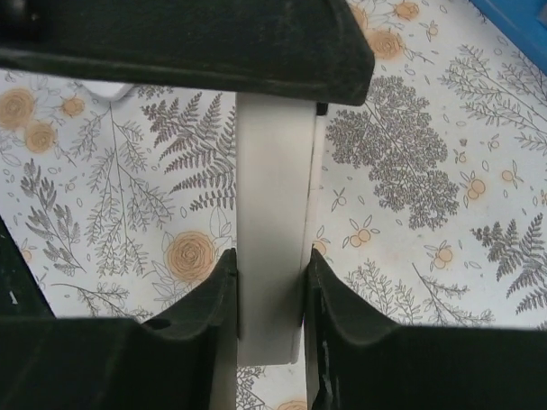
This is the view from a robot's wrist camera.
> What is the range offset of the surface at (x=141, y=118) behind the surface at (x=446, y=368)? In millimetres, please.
268
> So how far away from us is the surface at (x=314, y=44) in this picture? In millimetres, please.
79
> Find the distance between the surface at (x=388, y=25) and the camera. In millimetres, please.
304
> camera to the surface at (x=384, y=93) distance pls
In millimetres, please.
291
